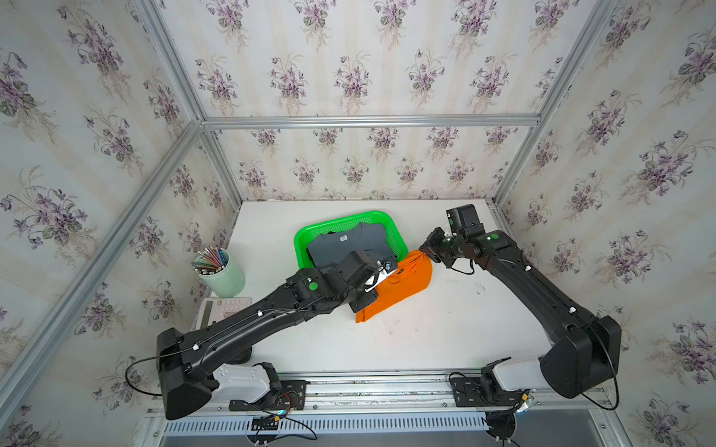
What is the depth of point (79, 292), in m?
0.527
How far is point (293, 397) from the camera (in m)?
0.741
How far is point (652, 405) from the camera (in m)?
0.639
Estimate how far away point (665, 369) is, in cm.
61.4
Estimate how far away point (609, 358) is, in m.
0.423
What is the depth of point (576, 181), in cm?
85.8
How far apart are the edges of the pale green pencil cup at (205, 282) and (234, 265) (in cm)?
9.9
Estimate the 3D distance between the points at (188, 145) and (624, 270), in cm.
128.7
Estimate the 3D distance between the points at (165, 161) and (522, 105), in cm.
116.4
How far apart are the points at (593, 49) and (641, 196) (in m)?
0.446
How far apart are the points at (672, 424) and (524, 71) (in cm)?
97.8
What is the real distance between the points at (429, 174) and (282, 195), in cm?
66.1
